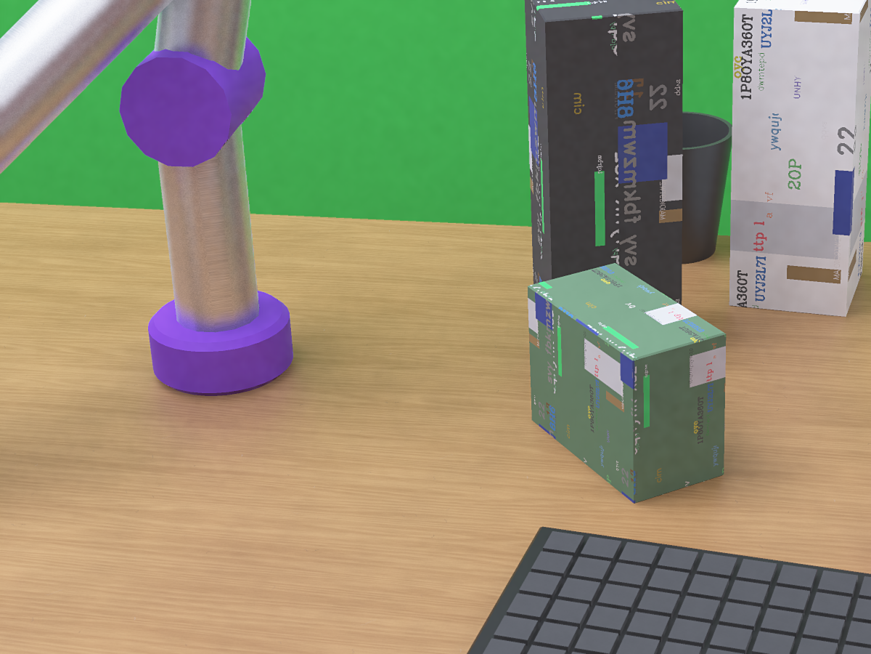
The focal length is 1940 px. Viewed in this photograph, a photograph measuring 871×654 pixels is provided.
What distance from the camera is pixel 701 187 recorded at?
1.252 metres

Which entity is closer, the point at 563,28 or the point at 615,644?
the point at 615,644

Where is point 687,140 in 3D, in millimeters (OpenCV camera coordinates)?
(169, -125, 1301)

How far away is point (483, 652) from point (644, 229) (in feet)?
1.090

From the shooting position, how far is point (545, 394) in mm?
1071

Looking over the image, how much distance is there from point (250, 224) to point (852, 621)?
0.440m

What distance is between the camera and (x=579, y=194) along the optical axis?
1098 mm

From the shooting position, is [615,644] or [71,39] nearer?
[615,644]

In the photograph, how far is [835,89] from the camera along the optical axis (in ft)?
3.725

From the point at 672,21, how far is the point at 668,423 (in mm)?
226

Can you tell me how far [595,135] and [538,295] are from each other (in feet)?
0.335

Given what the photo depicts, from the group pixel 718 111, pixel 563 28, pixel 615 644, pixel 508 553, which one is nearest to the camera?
pixel 615 644

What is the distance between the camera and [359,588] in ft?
3.112

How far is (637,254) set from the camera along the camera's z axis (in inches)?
44.01

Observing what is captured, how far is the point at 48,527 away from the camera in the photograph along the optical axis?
3.333ft

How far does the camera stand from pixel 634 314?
1.018 metres

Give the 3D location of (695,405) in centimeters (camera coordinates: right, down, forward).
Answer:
(13.4, 4.0, 100.1)

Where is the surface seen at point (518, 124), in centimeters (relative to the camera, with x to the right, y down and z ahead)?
(7.0, -17.1, 164.5)

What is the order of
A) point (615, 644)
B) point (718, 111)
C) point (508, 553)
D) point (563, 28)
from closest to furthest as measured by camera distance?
1. point (615, 644)
2. point (508, 553)
3. point (563, 28)
4. point (718, 111)

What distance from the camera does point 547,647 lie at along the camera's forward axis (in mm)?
871

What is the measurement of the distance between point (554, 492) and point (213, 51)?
305 mm

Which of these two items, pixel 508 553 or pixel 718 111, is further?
pixel 718 111

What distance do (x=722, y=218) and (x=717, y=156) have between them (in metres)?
0.397
